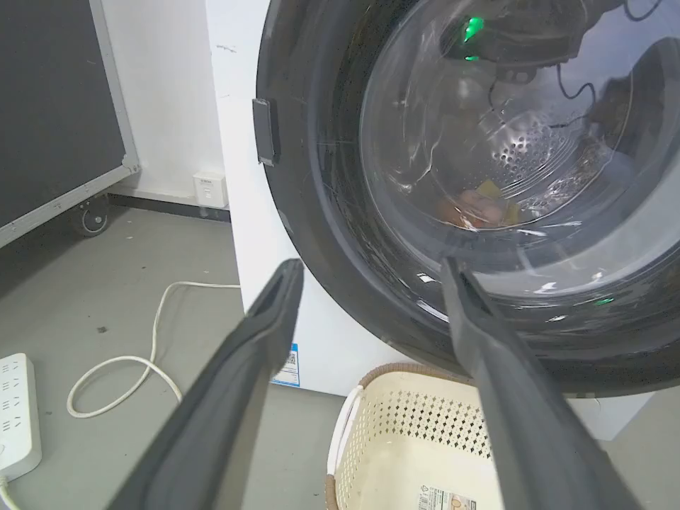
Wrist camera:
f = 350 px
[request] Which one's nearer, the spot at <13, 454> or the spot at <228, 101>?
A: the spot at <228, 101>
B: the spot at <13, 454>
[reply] A
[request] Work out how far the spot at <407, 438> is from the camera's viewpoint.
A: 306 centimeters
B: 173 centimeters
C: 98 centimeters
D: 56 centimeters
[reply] D
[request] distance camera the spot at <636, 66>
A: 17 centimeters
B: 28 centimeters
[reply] B
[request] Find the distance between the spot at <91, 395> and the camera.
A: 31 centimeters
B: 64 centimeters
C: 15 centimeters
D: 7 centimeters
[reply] B
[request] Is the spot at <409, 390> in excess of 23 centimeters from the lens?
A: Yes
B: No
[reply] A
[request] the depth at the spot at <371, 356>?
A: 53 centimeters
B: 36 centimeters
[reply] A
